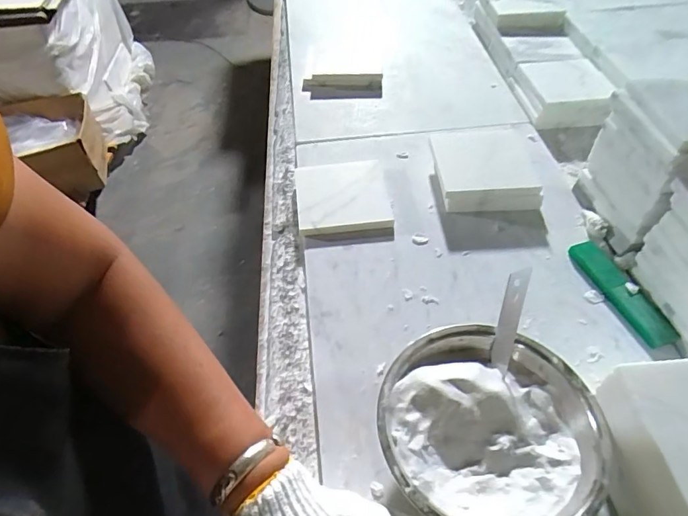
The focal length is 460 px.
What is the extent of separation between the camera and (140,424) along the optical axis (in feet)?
1.00

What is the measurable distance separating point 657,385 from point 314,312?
0.865ft

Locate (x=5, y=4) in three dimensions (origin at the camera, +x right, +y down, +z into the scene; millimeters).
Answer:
(-996, -746, 1324)

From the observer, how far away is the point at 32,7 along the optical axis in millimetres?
1301

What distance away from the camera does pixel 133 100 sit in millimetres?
1804

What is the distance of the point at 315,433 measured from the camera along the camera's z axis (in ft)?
1.21

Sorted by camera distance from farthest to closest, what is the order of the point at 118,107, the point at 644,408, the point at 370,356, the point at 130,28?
the point at 130,28
the point at 118,107
the point at 370,356
the point at 644,408

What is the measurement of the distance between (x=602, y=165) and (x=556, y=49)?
24.6 cm

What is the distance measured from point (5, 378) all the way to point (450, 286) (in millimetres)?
355

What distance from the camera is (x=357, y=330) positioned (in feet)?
1.37

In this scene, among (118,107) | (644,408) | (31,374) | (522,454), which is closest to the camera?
(31,374)

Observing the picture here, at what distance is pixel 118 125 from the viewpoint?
1644mm

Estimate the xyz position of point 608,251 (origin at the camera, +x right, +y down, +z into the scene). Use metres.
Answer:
(0.260, -0.006, 0.463)

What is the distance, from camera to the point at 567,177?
1.775 ft

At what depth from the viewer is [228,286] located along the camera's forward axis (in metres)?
1.47

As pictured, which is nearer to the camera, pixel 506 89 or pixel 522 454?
pixel 522 454

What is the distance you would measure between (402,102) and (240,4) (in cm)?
195.9

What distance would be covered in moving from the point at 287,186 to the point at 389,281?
0.624 ft

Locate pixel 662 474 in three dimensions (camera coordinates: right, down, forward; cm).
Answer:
(18.3, 12.5, 27.0)

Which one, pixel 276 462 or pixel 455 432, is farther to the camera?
pixel 455 432

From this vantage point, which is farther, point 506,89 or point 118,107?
point 118,107

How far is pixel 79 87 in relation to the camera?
1510 mm

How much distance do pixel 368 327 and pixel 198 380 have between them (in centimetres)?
16.6
